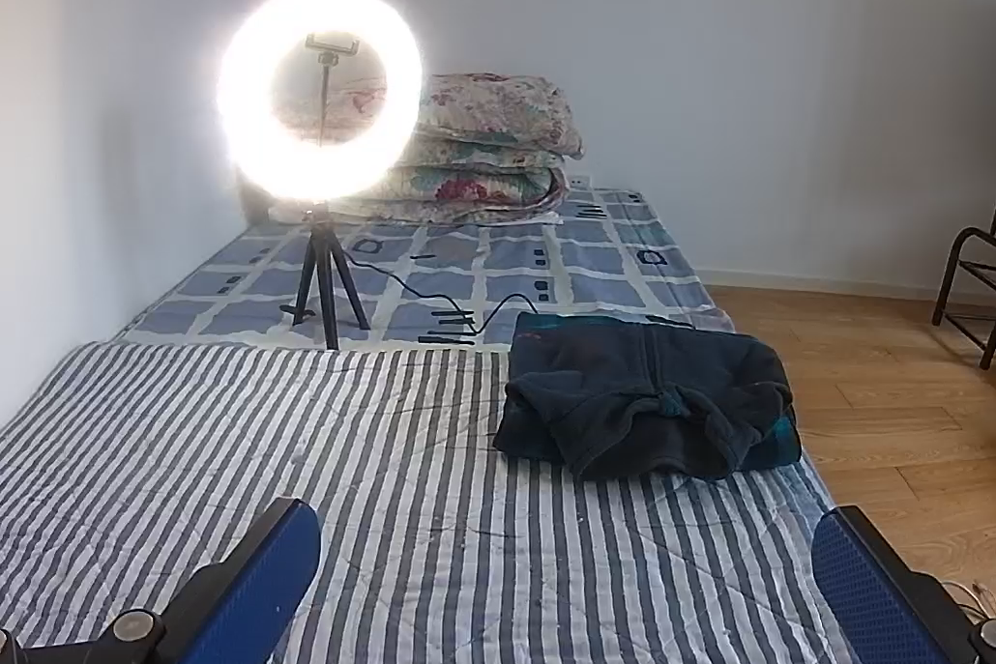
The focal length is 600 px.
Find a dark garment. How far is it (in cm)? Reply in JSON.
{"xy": [648, 406], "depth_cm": 58.2}
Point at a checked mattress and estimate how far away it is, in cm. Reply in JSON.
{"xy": [459, 265], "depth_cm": 111.1}
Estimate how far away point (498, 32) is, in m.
1.681
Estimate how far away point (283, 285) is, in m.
0.985
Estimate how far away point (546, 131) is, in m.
1.206
